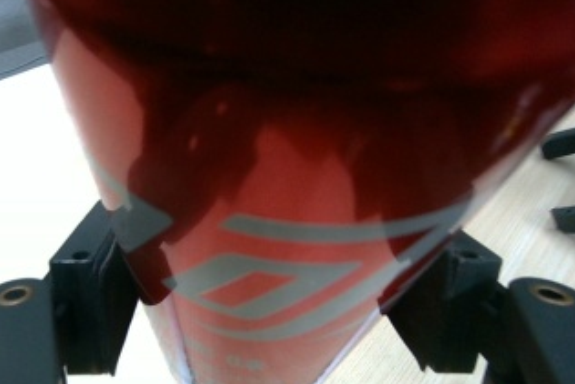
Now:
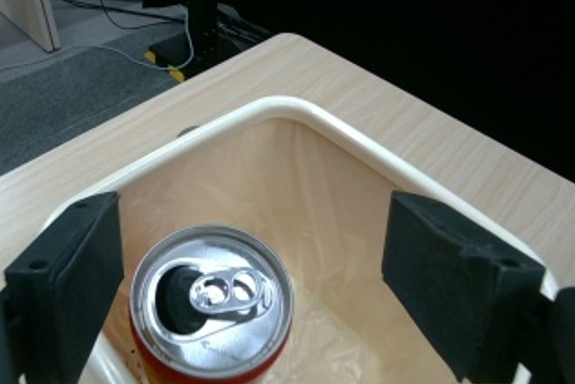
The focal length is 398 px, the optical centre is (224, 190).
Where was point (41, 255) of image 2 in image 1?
on the gripper
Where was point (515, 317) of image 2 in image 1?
on the gripper
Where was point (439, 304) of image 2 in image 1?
on the gripper
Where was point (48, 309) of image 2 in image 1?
on the gripper
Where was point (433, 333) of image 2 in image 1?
on the gripper
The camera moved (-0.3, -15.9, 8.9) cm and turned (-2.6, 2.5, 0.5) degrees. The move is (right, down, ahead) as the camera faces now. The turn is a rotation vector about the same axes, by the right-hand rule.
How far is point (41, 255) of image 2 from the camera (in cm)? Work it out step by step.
Same point in image 1: it moves with the camera, so can't triangulate
Depth ≈ 7.0 cm
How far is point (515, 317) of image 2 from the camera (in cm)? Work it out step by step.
Same point in image 1: it moves with the camera, so can't triangulate
Depth ≈ 6.6 cm
